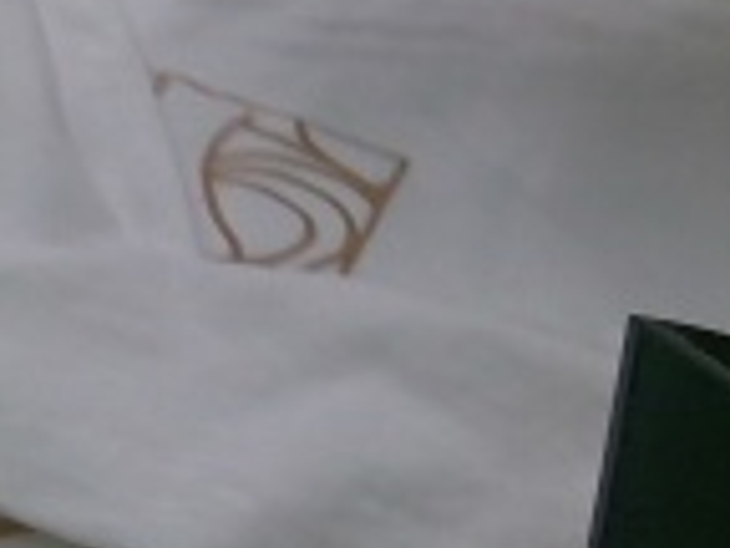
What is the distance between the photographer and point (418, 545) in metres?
0.186

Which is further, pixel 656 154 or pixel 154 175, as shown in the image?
pixel 656 154

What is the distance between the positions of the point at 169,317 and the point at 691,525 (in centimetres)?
12.9

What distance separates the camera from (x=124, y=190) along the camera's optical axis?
0.241 meters

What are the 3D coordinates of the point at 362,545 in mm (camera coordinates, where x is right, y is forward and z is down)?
(-1, 183, 44)

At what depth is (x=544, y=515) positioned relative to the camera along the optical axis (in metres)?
0.200

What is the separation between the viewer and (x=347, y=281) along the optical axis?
0.237 m

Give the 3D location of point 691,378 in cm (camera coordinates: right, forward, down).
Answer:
(2.7, 10.2, 0.9)

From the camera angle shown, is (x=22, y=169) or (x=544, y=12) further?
(x=544, y=12)

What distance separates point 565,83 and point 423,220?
8.9 cm

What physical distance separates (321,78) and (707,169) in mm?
100

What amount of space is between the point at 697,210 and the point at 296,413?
0.133 m

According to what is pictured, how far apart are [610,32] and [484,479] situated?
200 mm

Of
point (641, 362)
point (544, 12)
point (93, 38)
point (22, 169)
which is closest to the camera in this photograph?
point (641, 362)

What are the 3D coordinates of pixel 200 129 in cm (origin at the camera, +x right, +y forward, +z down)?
(-4.0, 26.9, -3.5)

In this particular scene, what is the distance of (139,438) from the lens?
18.7cm

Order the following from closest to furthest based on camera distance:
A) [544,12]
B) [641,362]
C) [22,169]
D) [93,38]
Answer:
1. [641,362]
2. [22,169]
3. [93,38]
4. [544,12]

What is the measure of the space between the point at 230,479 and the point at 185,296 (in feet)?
0.150

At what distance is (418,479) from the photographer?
7.79 inches

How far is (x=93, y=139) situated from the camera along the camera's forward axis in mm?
254

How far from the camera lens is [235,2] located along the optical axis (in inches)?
12.79

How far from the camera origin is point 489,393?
221 mm

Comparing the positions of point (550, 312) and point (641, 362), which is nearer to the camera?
point (641, 362)
